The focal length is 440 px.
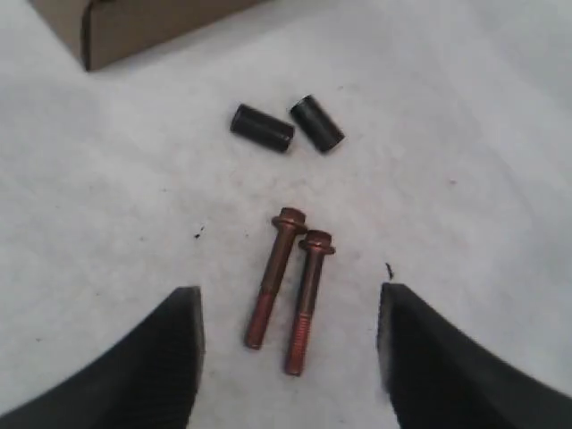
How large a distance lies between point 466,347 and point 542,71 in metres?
0.31

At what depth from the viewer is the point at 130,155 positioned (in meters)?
0.21

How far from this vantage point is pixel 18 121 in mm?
194

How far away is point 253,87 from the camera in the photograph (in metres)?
0.24

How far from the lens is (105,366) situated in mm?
78

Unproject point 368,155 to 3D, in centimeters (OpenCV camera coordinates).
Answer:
(4.7, -2.3, 25.4)

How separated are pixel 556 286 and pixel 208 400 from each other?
21.4 centimetres

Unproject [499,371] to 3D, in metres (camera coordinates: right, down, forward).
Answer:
(0.036, 0.030, 0.076)

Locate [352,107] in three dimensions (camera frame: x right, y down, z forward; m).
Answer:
(0.039, -0.052, 0.261)

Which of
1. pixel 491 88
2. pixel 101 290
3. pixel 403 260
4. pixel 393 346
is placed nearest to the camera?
pixel 393 346

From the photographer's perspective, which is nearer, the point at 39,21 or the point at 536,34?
the point at 39,21

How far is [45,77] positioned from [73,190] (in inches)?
2.21

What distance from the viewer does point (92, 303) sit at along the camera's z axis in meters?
0.18

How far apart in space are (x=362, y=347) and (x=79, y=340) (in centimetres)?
12.7

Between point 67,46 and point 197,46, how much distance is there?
0.06 m

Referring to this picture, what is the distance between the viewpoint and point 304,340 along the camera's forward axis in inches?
8.02

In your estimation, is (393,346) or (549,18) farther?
(549,18)

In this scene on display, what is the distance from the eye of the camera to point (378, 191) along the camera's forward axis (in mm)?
248

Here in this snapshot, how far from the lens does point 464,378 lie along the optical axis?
73mm

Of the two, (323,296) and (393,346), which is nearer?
(393,346)

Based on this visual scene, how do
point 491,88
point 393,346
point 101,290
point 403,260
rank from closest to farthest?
point 393,346 < point 101,290 < point 403,260 < point 491,88

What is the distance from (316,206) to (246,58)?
92 millimetres

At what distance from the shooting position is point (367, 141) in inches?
10.11
